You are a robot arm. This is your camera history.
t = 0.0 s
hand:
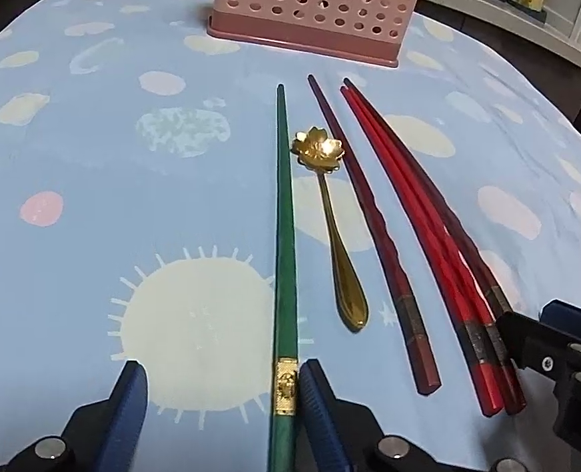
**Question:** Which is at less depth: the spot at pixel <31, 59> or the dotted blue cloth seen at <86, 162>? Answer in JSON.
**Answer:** {"estimate": "dotted blue cloth seen at <86, 162>"}

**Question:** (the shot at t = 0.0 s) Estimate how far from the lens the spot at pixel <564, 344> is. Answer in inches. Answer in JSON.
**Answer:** {"estimate_in": 4.9}

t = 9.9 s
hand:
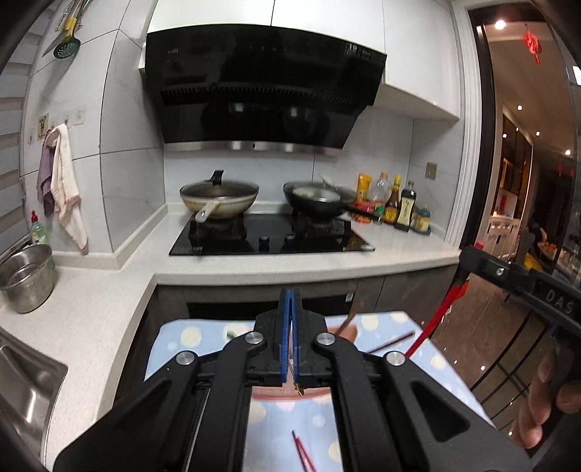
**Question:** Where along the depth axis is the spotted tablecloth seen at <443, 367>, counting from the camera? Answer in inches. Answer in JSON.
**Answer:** {"estimate_in": 15.1}

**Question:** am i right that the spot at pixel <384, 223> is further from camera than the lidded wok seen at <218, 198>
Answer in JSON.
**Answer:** {"estimate": true}

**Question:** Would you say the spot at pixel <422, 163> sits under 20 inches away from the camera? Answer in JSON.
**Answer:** {"estimate": false}

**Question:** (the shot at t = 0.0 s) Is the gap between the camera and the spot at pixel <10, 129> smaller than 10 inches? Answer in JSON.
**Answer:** {"estimate": true}

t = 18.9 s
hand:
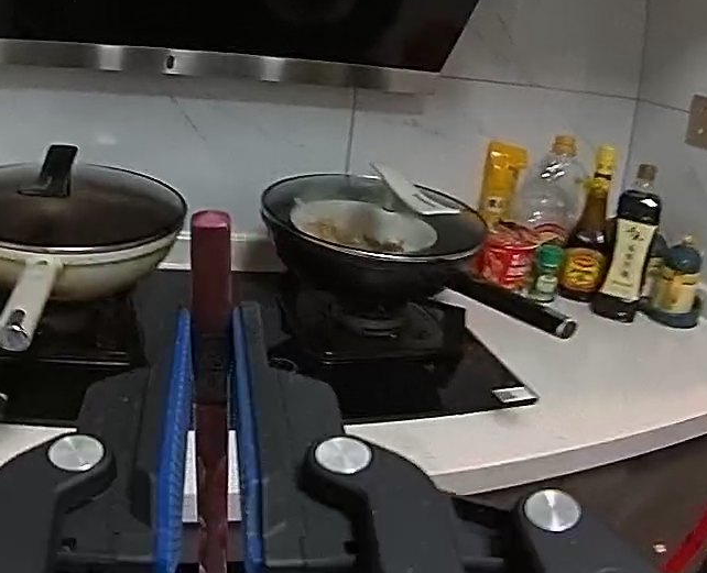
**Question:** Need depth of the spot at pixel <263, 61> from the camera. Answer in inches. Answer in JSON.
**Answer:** {"estimate_in": 38.8}

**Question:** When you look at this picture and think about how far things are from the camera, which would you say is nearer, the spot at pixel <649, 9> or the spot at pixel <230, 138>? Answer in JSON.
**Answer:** {"estimate": "spot at pixel <230, 138>"}

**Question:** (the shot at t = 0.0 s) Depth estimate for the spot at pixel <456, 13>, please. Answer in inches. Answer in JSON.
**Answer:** {"estimate_in": 27.5}

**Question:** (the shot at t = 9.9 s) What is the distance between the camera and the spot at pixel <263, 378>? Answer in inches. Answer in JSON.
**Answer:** {"estimate_in": 2.6}

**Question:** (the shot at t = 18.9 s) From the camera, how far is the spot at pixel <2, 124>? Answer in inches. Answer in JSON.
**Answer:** {"estimate_in": 37.4}

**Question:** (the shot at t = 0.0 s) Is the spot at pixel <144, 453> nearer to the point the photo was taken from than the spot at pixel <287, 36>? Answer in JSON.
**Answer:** {"estimate": true}

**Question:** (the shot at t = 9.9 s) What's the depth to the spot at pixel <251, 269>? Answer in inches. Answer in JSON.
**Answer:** {"estimate_in": 25.7}

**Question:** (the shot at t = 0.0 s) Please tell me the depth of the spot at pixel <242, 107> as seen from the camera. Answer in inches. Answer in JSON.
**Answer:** {"estimate_in": 9.4}

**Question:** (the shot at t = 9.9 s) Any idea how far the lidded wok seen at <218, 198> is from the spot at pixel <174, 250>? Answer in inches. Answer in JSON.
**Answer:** {"estimate_in": 9.2}

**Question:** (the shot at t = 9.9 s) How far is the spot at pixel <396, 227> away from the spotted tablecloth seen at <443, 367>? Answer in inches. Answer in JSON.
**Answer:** {"estimate_in": 32.7}

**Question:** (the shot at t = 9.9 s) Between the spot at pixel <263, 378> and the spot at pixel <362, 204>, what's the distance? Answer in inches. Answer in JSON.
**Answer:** {"estimate_in": 44.6}

